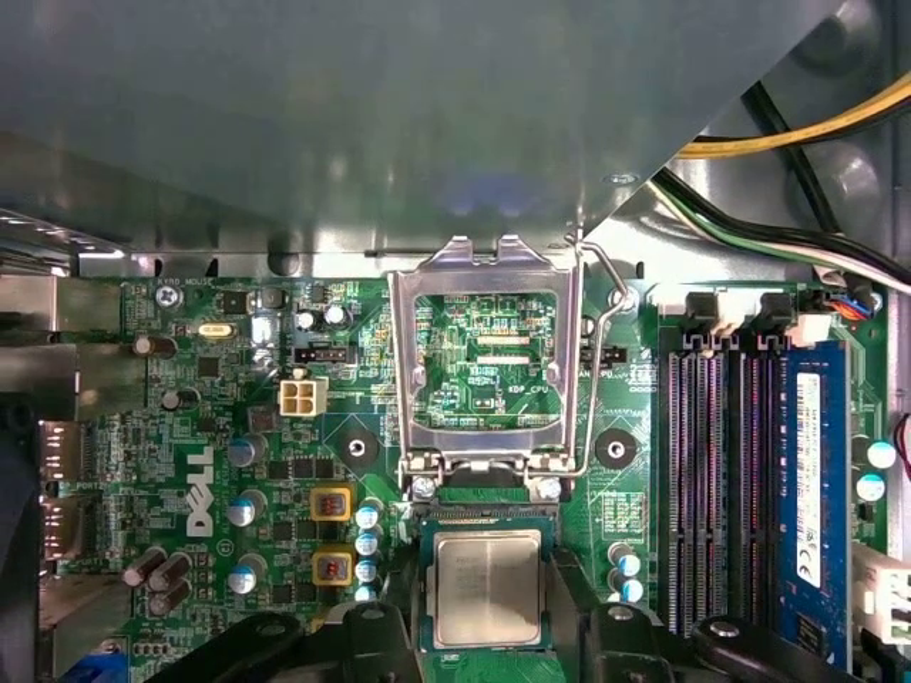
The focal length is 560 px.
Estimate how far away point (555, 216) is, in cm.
12.7
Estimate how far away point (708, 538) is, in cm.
16.1
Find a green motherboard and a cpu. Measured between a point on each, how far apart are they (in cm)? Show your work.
Green motherboard: at (201, 370), depth ≈ 16.6 cm
Cpu: at (487, 586), depth ≈ 15.5 cm
Offset across the image ≈ 10.3 cm
Depth offset = 16.6 − 15.5 = 1.1 cm
Straight-line distance = √(offset across the image² + depth offset²) = √(10.3² + 1.1²) = 10.4 cm
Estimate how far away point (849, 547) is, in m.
0.132
